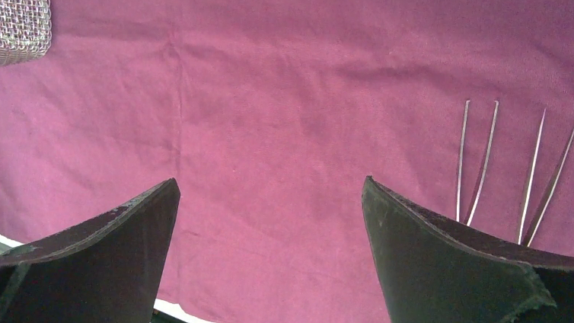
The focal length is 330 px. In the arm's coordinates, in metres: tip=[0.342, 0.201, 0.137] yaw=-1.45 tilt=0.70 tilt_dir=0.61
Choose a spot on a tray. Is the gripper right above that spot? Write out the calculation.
Tray: pixel (7, 21)
Spot straight below the gripper: (326, 132)
Gap right in the picture: about -0.272 m
Gap up in the picture: about 0.086 m
Picture right, in the arm's axes = (cos(yaw), sin(yaw)) = (cos(-1.45), sin(-1.45)) = (0.121, -0.993)
Picture up, in the arm's axes = (-sin(yaw), cos(yaw)) = (0.993, 0.121)
Move = gap right * picture right + gap up * picture up = -0.272 * (0.121, -0.993) + 0.086 * (0.993, 0.121) = (0.052, 0.281) m
Goal = tip + move = (0.342, 0.201) + (0.052, 0.281) = (0.394, 0.482) m
Distance to move = sqrt(0.052^2 + 0.281^2) = 0.286 m
Lined up (within 0.02 m)? 0.286 >= 0.02, so no
